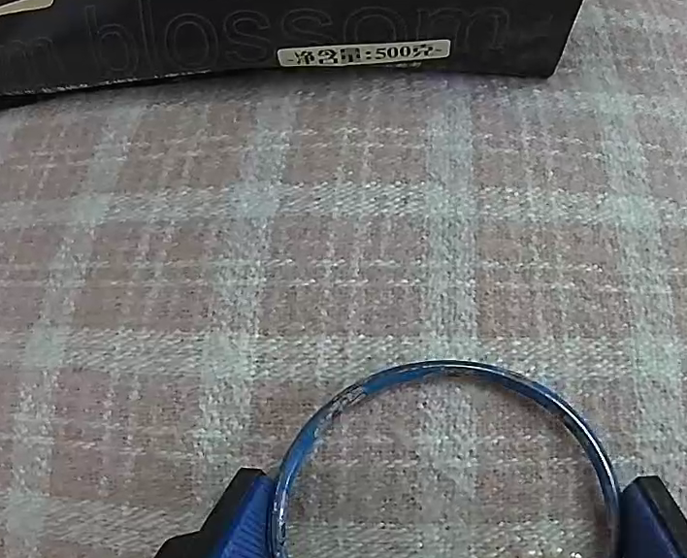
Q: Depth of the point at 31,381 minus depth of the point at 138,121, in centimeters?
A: -3.6
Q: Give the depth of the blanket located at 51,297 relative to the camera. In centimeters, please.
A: 14.4
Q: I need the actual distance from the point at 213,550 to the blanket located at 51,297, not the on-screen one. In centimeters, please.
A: 8.7
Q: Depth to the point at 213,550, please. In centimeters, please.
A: 8.9
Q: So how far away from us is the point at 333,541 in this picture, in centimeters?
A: 11.1
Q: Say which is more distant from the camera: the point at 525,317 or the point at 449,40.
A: point at 449,40
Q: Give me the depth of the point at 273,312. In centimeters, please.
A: 13.5
